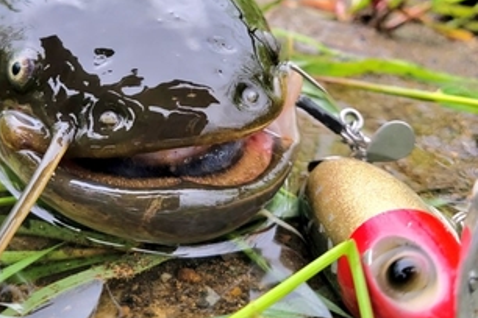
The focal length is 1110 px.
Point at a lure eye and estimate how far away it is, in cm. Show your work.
Location: (403, 272)
Edges: (375, 248), (431, 292)
Size in pixels = √((431 − 375)² + (292 − 248)²) = 71 px
Physical size ≈ 1.5 cm
Depth = focal length × physical size ÷ size in pixels = 1110 × 1.5 ÷ 71 = 23.5 cm
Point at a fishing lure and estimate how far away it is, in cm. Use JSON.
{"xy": [389, 254], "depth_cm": 24.1}
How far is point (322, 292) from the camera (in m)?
0.260
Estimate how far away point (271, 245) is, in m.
0.277
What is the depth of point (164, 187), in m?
0.261
